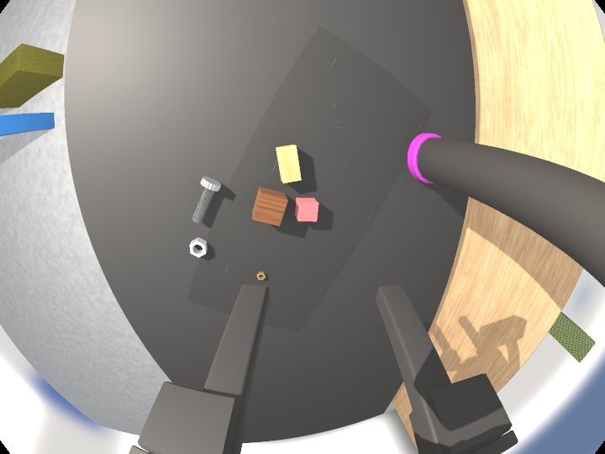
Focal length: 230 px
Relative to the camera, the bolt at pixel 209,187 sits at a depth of 286 millimetres.
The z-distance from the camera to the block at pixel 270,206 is 302 millimetres.
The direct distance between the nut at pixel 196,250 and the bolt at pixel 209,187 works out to 114 millimetres.
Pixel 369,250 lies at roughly 413 millimetres from the camera.
